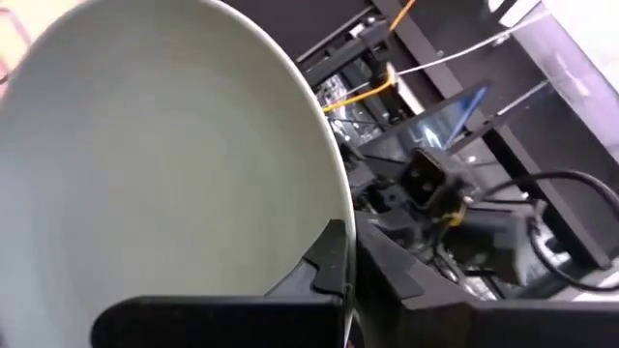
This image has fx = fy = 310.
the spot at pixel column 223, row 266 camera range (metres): 0.143
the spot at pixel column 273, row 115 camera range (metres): 0.121
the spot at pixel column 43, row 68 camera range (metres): 0.128
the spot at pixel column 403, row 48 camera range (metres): 2.836
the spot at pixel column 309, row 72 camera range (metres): 0.817
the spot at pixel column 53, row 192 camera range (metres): 0.145
